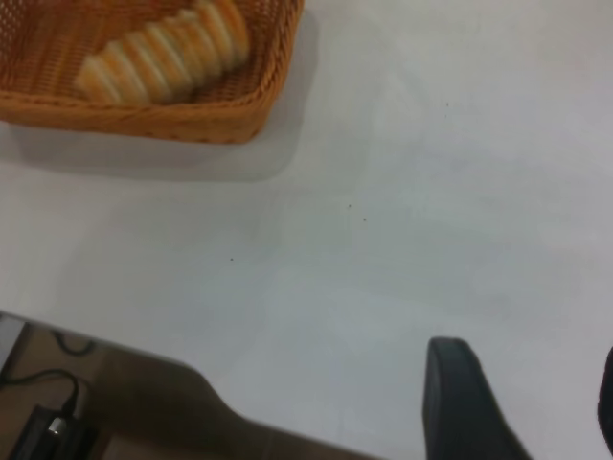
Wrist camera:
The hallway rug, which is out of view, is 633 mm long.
what depth is the bread @ [164, 57] at
A rough figure will do. Answer in a sentence.
Answer: The depth is 46 centimetres.
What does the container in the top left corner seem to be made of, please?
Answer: It seems to be made of a woven, wicker-like material.
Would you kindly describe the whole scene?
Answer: A pale tabletop fills most of the view, with a brown basket holding a bread-like item in the top left corner. Dark gripper fingers reach in from the bottom right. Below the table's edge at the bottom left, a dark cable and a dark object can be seen.
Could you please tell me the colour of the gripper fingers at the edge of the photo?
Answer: Black
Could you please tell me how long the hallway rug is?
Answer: 633 mm
Depth reading at the basket @ [145, 119]? A rough figure will do. Tell me briefly.
Answer: Roughly 41 centimetres from the viewpoint.
closer to camera: the point at [259, 391] or the point at [444, 91]? Answer in a sentence.
Answer: The point at [259, 391] is closer to the camera.
